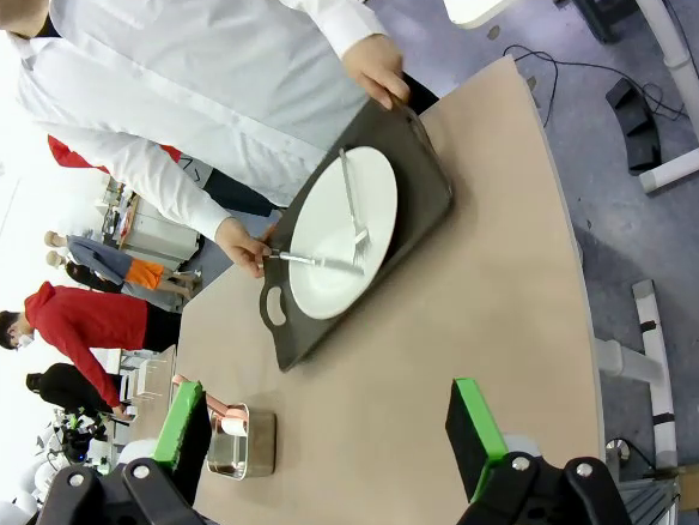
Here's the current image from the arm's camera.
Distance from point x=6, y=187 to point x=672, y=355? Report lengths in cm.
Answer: 576.8 centimeters
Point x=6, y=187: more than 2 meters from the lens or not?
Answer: Yes
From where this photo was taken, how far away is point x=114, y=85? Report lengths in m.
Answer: 0.564 meters
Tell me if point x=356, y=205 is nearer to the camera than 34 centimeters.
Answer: No
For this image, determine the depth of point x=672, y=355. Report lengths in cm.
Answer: 83.6 centimeters
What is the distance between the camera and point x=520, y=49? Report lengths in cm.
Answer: 149.6 centimeters
